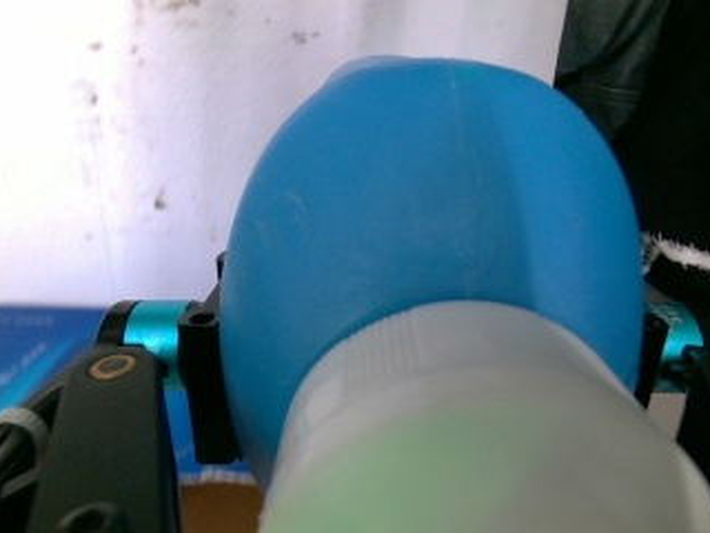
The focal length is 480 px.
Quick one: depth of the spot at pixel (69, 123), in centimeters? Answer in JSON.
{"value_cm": 31.4}
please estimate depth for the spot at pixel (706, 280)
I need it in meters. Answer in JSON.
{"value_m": 0.416}
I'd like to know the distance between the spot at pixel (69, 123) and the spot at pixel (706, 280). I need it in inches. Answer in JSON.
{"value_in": 20.3}
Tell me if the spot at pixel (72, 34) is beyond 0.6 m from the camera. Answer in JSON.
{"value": false}
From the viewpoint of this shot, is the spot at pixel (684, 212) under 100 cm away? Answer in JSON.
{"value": true}
